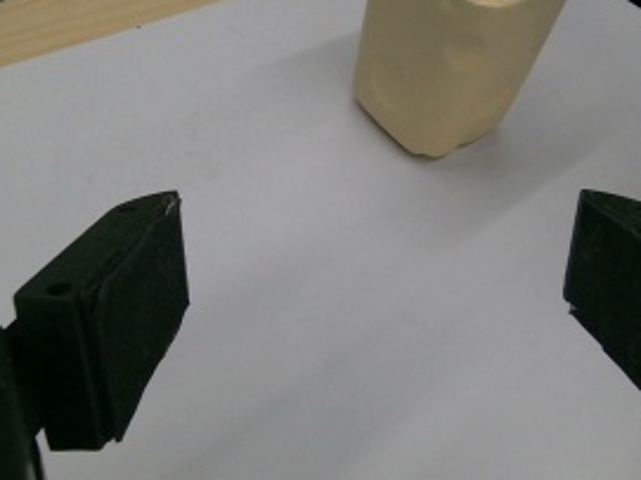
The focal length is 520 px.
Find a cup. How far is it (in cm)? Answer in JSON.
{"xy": [455, 36], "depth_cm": 24.3}
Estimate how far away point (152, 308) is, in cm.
8.6
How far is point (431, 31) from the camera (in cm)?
25.0
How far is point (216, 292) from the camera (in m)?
0.25
